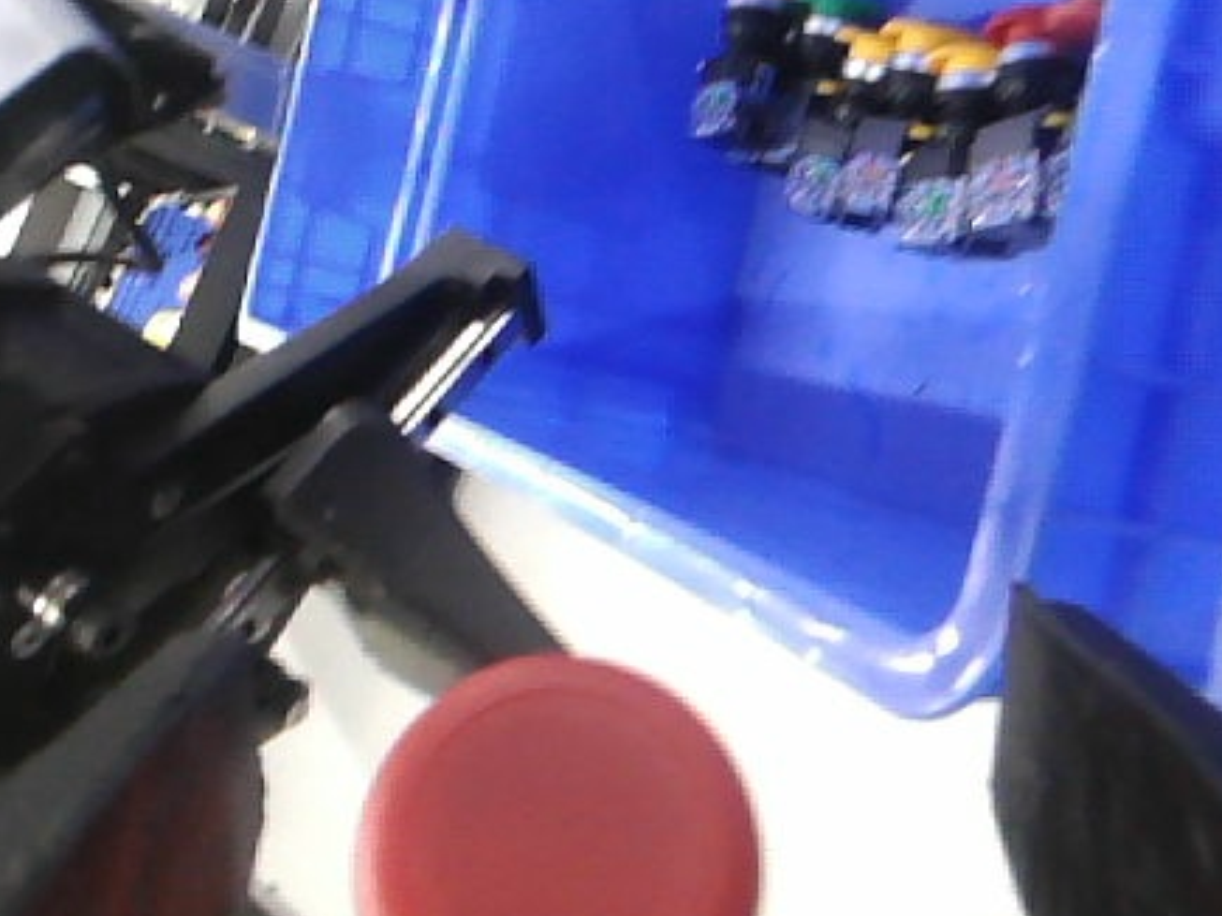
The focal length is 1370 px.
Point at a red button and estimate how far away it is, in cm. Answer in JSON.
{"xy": [560, 866], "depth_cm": 11.9}
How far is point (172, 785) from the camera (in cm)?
9.7
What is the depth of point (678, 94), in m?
0.627
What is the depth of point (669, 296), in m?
0.633
